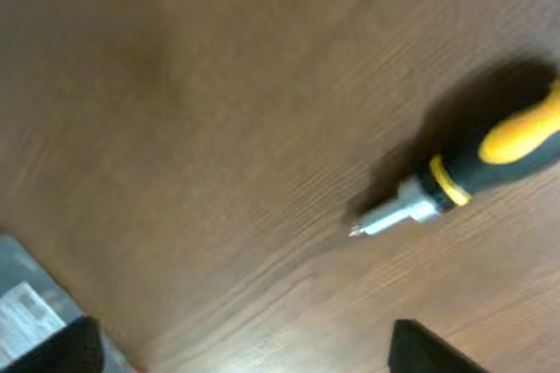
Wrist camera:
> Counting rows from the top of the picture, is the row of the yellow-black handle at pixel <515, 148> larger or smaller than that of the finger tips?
Smaller
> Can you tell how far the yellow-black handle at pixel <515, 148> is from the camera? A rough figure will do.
6 in
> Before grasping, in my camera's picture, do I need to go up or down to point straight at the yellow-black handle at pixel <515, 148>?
Up
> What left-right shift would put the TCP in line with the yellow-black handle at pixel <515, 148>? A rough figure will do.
Right 4 in
